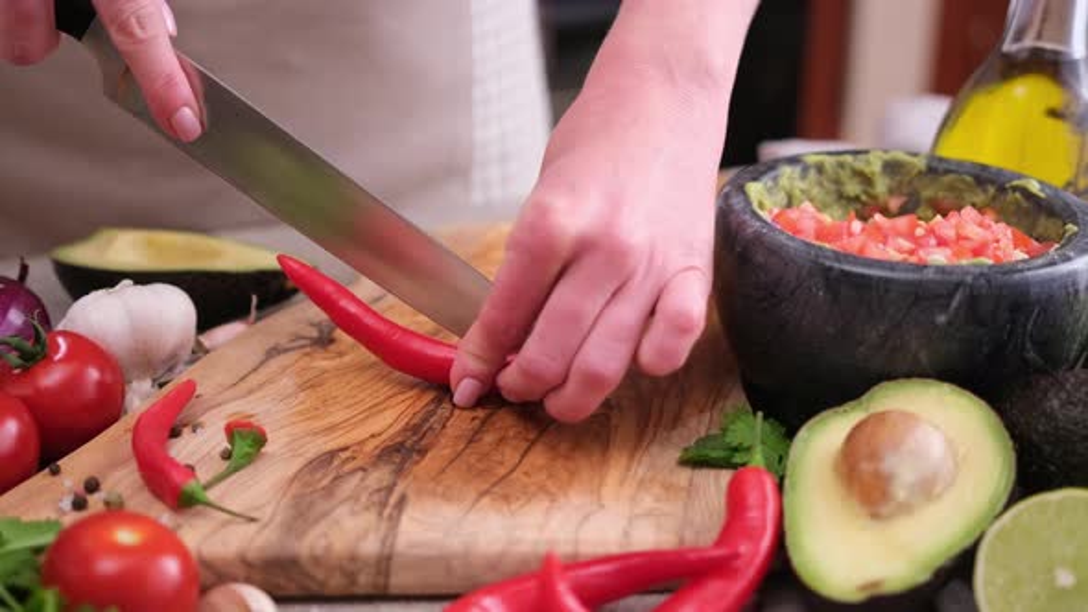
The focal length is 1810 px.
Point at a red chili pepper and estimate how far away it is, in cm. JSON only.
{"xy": [373, 327], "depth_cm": 69.8}
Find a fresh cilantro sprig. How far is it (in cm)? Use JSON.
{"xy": [742, 443], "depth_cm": 62.6}
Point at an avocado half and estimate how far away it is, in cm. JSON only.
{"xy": [176, 266], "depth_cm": 76.5}
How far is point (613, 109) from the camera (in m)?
0.645
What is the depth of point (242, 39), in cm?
84.5
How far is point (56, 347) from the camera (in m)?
0.652
